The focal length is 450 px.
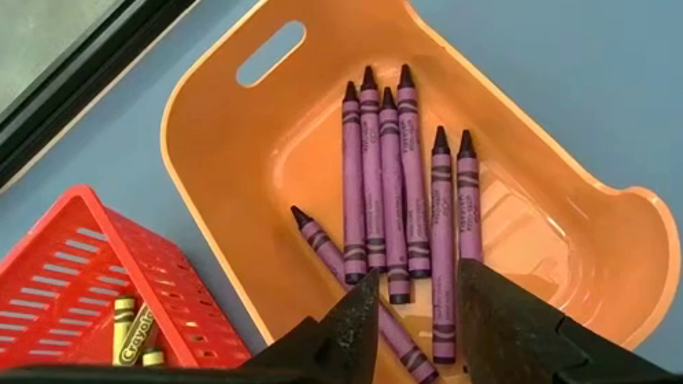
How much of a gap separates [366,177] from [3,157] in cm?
23.0

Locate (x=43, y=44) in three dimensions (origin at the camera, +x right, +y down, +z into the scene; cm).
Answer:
(-110.1, -54.5, 170.7)

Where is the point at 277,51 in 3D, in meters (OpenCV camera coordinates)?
(-0.033, -0.073, 0.236)

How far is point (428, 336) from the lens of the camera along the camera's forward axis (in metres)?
0.168

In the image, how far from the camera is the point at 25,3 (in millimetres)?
1815

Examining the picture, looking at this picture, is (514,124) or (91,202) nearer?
(514,124)

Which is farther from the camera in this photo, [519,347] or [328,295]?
[328,295]

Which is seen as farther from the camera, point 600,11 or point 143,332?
point 143,332

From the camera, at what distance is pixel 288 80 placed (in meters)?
0.193

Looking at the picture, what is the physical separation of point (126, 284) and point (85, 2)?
183.0 centimetres

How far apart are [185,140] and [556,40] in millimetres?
156

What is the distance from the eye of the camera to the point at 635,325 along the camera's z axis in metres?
0.104

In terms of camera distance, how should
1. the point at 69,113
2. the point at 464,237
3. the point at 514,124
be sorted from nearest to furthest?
the point at 514,124 → the point at 464,237 → the point at 69,113

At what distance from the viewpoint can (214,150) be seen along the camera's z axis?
184mm

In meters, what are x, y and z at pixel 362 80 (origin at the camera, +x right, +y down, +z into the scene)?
(0.010, -0.050, 0.200)

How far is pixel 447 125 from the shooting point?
18.6 cm

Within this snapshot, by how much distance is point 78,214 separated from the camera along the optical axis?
185 mm

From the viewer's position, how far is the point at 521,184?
16.7 centimetres

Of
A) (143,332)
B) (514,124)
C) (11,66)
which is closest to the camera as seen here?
(514,124)

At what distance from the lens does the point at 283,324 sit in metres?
0.143

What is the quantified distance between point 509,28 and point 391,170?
0.084 m

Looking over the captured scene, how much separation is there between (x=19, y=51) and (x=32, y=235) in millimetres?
1986

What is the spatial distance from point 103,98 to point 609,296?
0.280 meters
